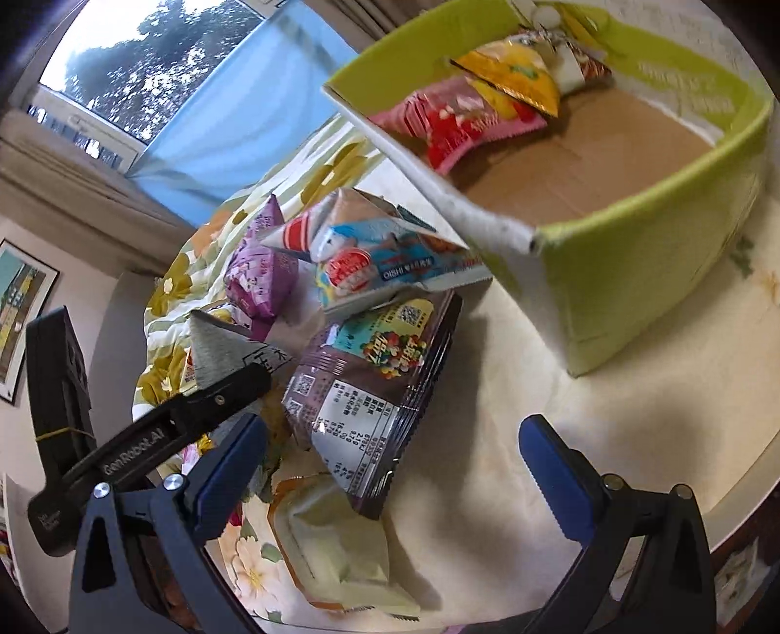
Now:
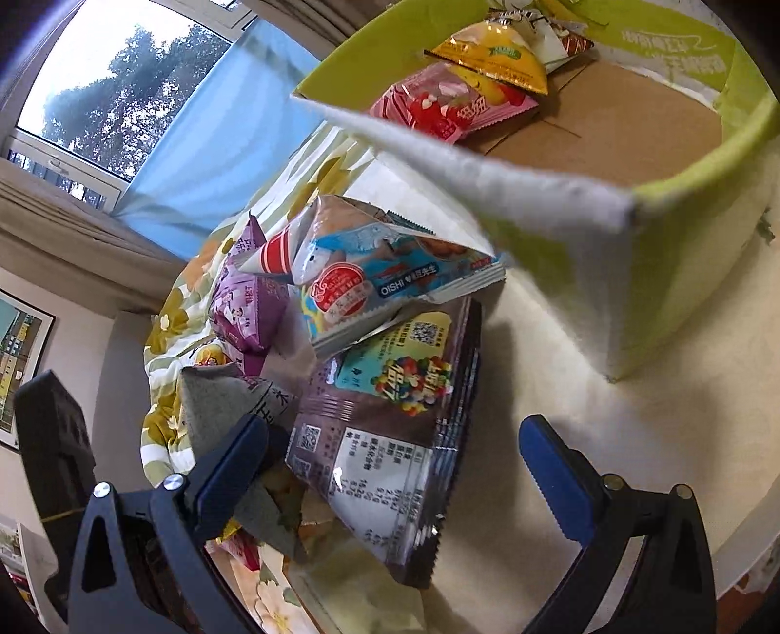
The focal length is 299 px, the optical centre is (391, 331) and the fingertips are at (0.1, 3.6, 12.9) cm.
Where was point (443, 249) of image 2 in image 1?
[440, 246]
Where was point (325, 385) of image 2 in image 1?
[324, 345]
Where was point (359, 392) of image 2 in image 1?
[350, 353]
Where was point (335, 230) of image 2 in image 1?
[351, 220]
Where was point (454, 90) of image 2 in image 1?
[470, 104]
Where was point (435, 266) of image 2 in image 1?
[431, 260]
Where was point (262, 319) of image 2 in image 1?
[274, 289]
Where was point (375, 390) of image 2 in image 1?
[362, 354]
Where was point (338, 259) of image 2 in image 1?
[351, 244]
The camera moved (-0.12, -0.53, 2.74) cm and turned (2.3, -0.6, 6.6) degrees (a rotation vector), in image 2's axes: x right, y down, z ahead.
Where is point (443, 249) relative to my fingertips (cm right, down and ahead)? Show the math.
Same point in image 1: (440, 246)
Lens distortion: small
With the camera's turn undone = (440, 246) rotated by (-2.3, 0.6, -6.6) degrees = (433, 254)
Parallax in x = 433 - 443 = -10 px
Pixels from centre = 433 - 391 = 42 px
Depth = (focal length * move right - pixels from centre * move ahead) / parallax = (299 * (-0.12) - 42 * 2.74) / (-10) = (-35.88 - 115.08) / (-10) = -150.96 / (-10) = 15.1 cm
Right of the camera ≈ 2.7 cm
Down from the camera ≈ -4.3 cm
Offset = (right, down, depth) - fingertips = (2.7, -4.3, 15.1) - (0.1, 3.6, 12.9) = (2.6, -7.9, 2.2) cm
Would the fingertips close on that exact spot? no
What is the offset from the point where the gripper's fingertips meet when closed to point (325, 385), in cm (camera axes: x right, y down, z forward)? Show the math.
Same point in image 1: (324, 345)
Lens distortion: too large to triangulate
Depth ≈ 12.2 cm
Right of the camera = (x - centre x) * depth / focal length = (325 - 391) * 12.2 / 299 = -2.7 cm
Down from the camera = (y - centre y) * depth / focal length = (385 - 331) * 12.2 / 299 = 2.2 cm
Offset = (right, down, depth) - fingertips = (-2.7, 2.2, 12.2) - (0.1, 3.6, 12.9) = (-2.8, -1.4, -0.7) cm
Would the fingertips close on that exact spot? maybe
